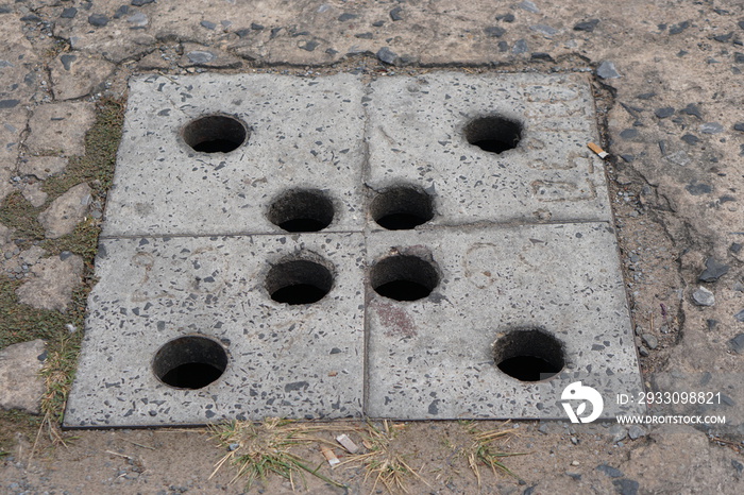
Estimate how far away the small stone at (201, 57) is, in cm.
382.0
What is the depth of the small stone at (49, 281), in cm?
300.2
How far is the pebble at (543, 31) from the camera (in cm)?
391.0
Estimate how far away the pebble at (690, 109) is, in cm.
352.0
